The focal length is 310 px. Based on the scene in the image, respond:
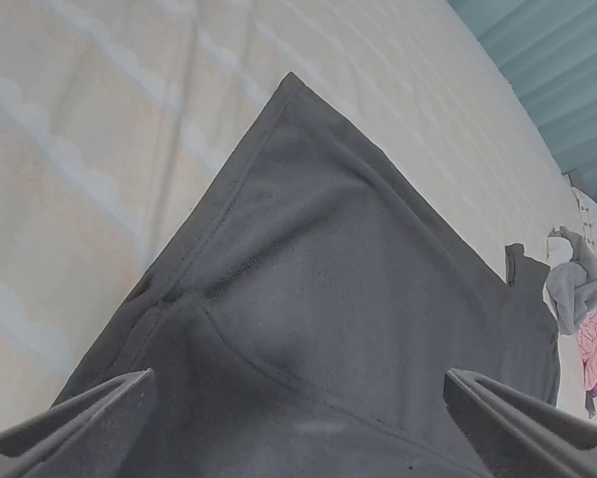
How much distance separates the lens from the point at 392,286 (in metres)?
0.260

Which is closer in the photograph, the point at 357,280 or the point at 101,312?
the point at 101,312

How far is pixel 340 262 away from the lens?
0.774 feet

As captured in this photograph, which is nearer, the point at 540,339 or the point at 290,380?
the point at 290,380

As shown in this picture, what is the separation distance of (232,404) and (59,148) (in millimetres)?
169

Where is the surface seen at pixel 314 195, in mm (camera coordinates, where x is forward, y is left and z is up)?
(237, -12, 33)

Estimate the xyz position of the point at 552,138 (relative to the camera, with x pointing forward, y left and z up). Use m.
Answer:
(1.359, -1.371, 0.529)

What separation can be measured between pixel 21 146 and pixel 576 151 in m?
2.116

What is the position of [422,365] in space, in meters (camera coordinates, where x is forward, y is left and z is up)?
(0.256, -0.108, -0.111)

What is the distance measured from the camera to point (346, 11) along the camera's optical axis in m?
0.384

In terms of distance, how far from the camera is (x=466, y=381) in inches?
3.37

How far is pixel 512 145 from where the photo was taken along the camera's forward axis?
67.6 cm

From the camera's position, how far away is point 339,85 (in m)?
0.308

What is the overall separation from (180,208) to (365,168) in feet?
0.532

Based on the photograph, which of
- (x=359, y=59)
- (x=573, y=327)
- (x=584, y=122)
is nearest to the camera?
(x=359, y=59)

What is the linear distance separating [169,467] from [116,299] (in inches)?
3.52

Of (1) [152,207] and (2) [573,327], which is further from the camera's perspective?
(2) [573,327]

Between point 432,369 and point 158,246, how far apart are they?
0.248 meters

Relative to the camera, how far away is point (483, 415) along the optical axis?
7.3 cm

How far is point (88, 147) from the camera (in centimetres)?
15.5

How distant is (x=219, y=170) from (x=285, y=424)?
0.163m

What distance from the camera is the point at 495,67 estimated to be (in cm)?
95.5

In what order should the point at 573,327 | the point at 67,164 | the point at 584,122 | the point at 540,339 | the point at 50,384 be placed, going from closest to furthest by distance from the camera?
the point at 50,384
the point at 67,164
the point at 540,339
the point at 573,327
the point at 584,122
